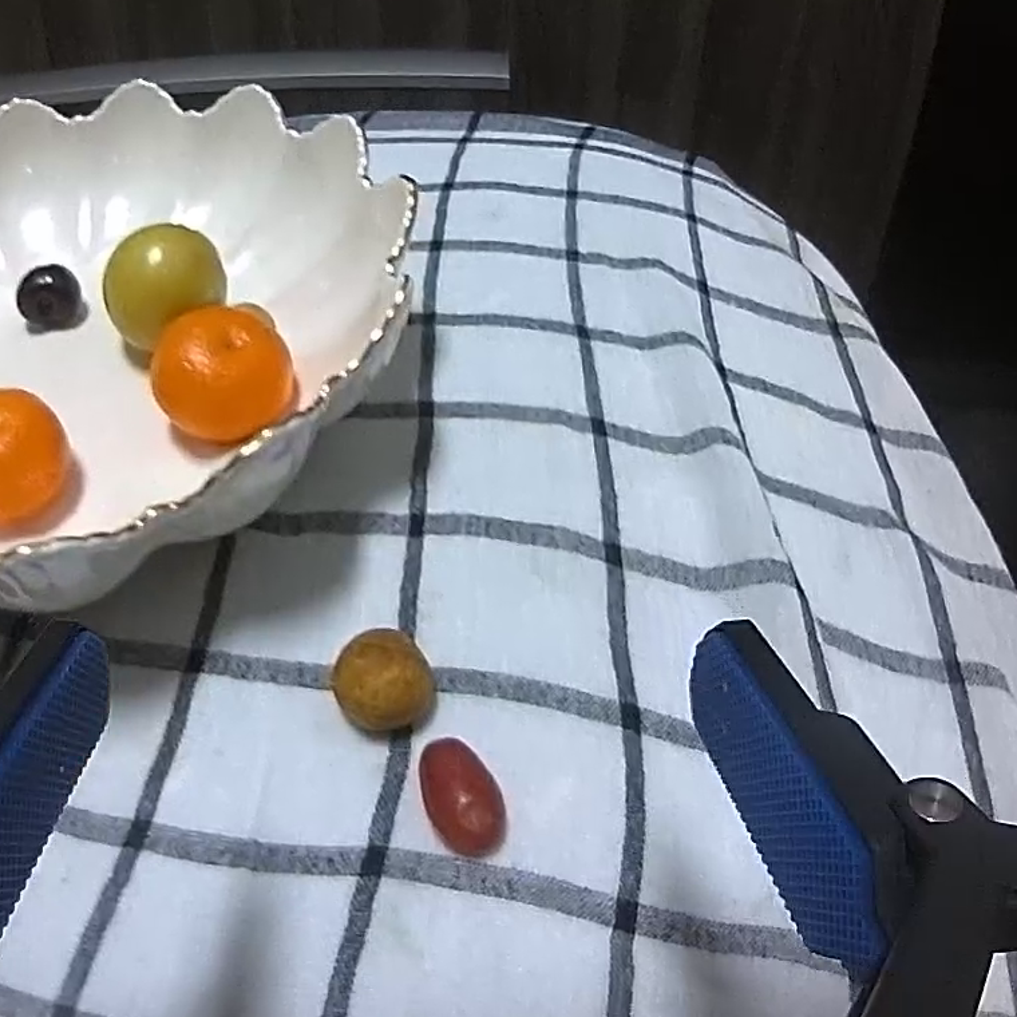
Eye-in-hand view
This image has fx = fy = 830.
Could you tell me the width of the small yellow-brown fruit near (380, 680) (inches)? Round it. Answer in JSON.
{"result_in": 1}
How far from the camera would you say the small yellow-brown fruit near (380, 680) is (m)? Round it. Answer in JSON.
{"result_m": 0.19}
